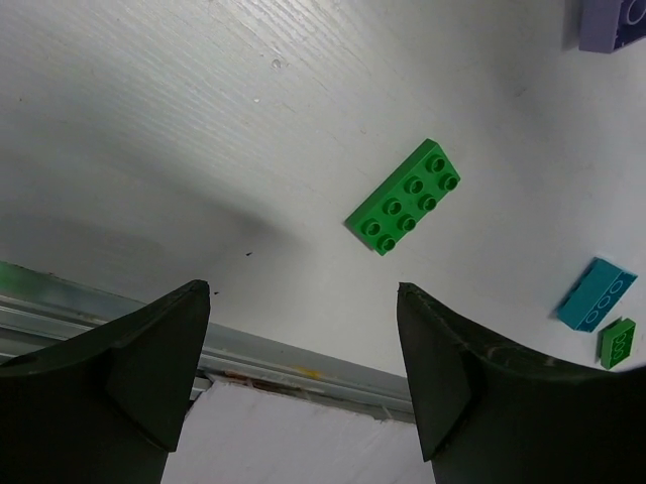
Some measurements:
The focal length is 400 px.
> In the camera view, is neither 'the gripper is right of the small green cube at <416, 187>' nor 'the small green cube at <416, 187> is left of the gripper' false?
no
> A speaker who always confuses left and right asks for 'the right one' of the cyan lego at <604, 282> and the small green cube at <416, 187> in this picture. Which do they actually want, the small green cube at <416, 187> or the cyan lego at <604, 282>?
the small green cube
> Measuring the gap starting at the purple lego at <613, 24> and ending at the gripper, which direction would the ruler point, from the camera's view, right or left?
left
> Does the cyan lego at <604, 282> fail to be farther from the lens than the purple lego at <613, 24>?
no
